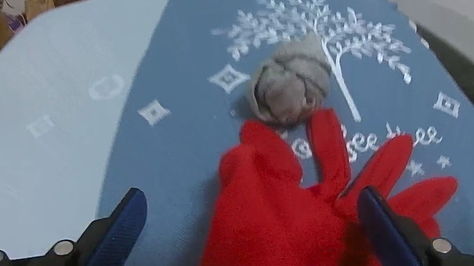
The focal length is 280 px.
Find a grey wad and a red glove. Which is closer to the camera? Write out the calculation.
Grey wad: pixel (291, 92), depth: about 16.1 cm
Red glove: pixel (297, 228), depth: about 9.8 cm
Compare the depths: 9.8 < 16.1
Closer: red glove
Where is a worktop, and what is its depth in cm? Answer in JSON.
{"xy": [25, 165], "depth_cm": 15.1}
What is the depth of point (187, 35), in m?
0.270
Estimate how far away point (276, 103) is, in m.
0.167
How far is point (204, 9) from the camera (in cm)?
31.6
